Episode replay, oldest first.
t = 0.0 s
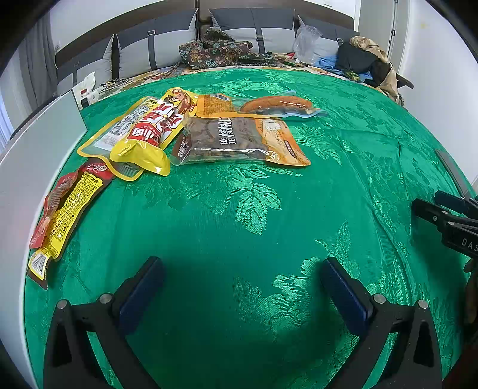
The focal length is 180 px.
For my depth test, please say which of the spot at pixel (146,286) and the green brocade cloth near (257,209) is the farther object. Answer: the green brocade cloth near (257,209)
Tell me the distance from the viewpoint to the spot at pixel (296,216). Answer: about 13.1 cm
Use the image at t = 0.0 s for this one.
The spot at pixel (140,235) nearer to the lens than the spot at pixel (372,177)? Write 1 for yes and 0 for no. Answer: 1
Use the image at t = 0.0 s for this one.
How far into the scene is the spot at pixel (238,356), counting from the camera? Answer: about 7.7 cm
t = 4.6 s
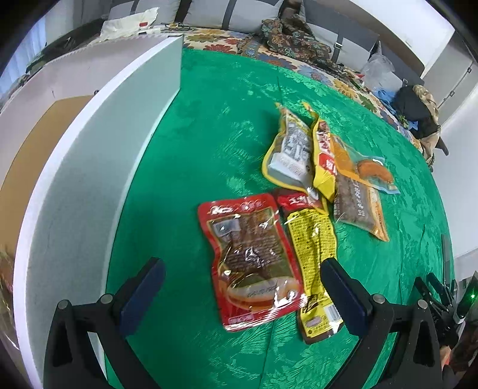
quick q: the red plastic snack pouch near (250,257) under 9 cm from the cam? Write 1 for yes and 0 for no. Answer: 0
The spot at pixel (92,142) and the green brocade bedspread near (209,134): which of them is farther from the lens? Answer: the green brocade bedspread near (209,134)
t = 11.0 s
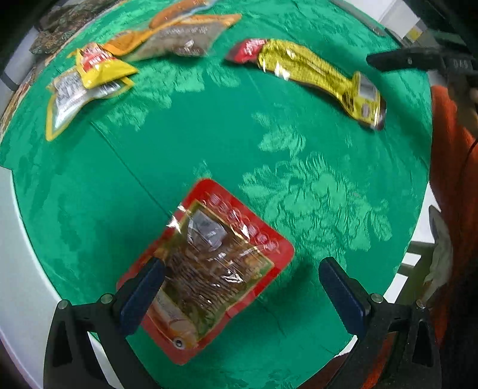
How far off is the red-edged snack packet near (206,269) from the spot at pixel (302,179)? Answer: about 9.4 cm
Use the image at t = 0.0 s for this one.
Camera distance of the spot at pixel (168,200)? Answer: about 14.1 cm
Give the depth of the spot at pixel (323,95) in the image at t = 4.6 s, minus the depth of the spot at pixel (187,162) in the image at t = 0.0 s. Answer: 18.2 cm
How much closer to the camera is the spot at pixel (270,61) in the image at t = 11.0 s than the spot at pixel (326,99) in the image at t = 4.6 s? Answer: 20.0 cm
